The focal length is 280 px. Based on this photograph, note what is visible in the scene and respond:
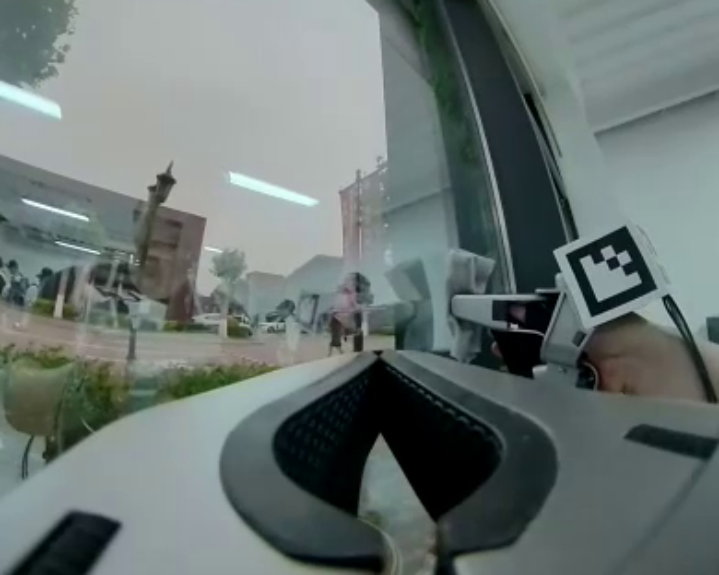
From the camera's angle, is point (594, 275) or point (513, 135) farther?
point (513, 135)

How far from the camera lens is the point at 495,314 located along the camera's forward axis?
244 millimetres

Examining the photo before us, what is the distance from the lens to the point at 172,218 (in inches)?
12.69

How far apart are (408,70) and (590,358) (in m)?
0.865

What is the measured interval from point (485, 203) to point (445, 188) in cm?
11.9

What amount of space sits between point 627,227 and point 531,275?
0.362 metres

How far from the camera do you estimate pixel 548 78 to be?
1087mm

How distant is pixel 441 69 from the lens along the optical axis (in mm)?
651

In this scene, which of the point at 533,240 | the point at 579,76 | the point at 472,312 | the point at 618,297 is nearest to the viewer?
the point at 618,297

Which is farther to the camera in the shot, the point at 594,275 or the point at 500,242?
the point at 500,242

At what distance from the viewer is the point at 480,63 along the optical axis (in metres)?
0.566

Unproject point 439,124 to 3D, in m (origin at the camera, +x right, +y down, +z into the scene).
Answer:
(0.226, -0.446, 0.663)

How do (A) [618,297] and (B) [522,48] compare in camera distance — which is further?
(B) [522,48]

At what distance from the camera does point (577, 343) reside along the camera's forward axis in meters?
0.175

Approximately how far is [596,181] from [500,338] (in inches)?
56.71

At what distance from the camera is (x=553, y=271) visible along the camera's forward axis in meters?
0.461

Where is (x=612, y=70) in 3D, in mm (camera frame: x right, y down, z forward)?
(1820, -1403, 1125)

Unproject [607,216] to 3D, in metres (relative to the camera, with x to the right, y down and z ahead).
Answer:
(1.203, -0.278, 1.042)

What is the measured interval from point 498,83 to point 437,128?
0.205 meters

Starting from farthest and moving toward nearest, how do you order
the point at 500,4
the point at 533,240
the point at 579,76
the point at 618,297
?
the point at 579,76 → the point at 500,4 → the point at 533,240 → the point at 618,297

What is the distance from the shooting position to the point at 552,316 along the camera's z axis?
0.206 metres

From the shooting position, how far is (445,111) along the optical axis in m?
0.644

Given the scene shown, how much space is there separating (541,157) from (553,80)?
1306mm
